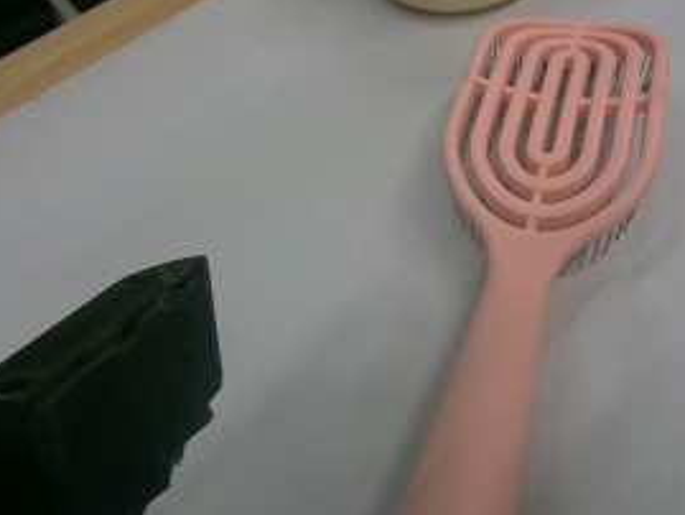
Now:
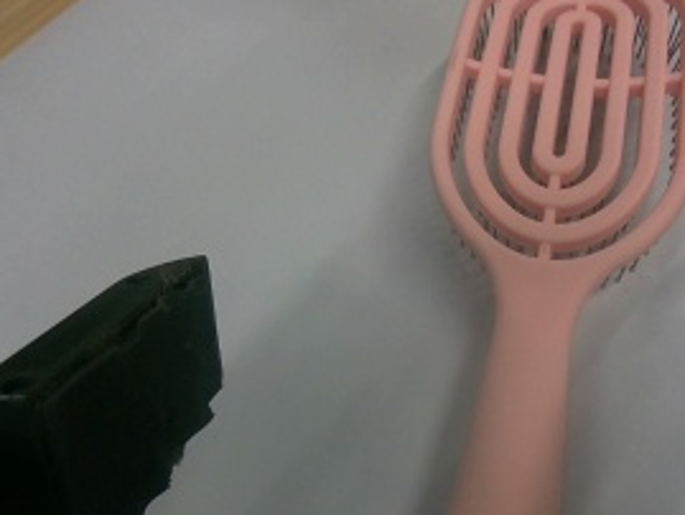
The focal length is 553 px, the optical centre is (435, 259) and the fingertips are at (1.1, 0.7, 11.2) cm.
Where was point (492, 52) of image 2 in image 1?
[499, 75]
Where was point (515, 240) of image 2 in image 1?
[508, 216]
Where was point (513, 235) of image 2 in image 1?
[506, 212]
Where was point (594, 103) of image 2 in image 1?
[578, 115]
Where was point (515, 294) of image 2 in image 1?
[504, 257]
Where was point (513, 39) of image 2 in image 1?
[516, 66]
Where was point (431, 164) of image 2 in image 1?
[443, 156]
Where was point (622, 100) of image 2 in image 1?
[601, 114]
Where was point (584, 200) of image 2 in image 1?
[566, 185]
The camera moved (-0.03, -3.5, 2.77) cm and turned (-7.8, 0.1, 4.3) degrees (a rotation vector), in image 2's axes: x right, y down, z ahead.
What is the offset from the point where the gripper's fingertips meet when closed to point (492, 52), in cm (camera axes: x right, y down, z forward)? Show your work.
Same point in image 1: (499, 75)
Lens distortion: small
Without the rotation = (499, 75) rotated by (7.8, -0.1, -4.3) degrees = (484, -18)
Disparity in y = -18 - 52 = -70 px
Pixels from centre = -18 - 259 = -277 px
Depth = (focal length · move down - pixels from centre · move ahead) / disparity = (553 · (-3.5) - (-277) · 2.77) / (-70) = (-1935.5 - (-767.29)) / (-70) = -1168.21 / (-70) = 16.7 cm
Right of the camera = (x - centre x) · depth / focal length = (492 - 435) · 16.7 / 553 = 1.7 cm
Down from the camera = (y - centre y) · depth / focal length = (52 - 259) · 16.7 / 553 = -6.3 cm
Offset = (right, down, depth) - fingertips = (1.7, -6.3, 16.7) - (1.1, 0.7, 11.2) = (0.6, -7.0, 5.5) cm
Between the fingers? no
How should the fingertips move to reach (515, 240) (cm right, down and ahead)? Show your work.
Same point in image 1: (508, 216)
Lens distortion: small
Without the rotation = (508, 216) rotated by (7.8, -0.1, -4.3) degrees = (502, 134)
Disparity in y = 134 - 240 = -106 px
Pixels from centre = 134 - 259 = -125 px
Depth = (focal length · move down - pixels from centre · move ahead) / disparity = (553 · (-3.5) - (-125) · 2.77) / (-106) = (-1935.5 - (-346.25)) / (-106) = -1589.25 / (-106) = 15.0 cm
Right of the camera = (x - centre x) · depth / focal length = (515 - 435) · 15.0 / 553 = 2.2 cm
Down from the camera = (y - centre y) · depth / focal length = (240 - 259) · 15.0 / 553 = -0.5 cm
Offset = (right, down, depth) - fingertips = (2.2, -0.5, 15.0) - (1.1, 0.7, 11.2) = (1.1, -1.2, 3.8) cm
Between the fingers? no
